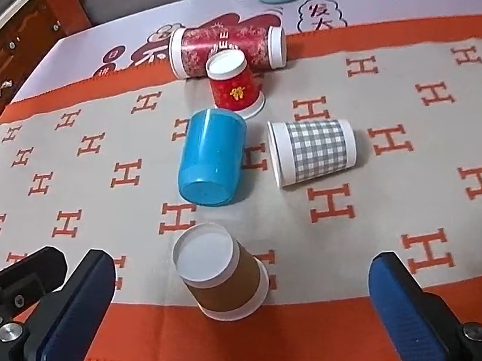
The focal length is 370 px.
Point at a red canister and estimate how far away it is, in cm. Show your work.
Position in the image: (233, 86)
Endpoints: (217, 52), (248, 118)
Size in the image = sqrt((248 - 217)^2 + (118 - 52)^2) = 73 px
True size ≈ 10.8 cm
Distance from the camera = focal length * true size / size in the image = 370 * 10.8 / 73 = 54.7 cm
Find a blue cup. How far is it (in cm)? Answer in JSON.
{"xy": [211, 163], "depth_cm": 41.6}
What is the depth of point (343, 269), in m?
0.35
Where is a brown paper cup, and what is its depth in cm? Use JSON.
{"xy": [227, 280], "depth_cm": 30.1}
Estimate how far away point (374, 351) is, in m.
0.29
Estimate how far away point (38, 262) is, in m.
0.15
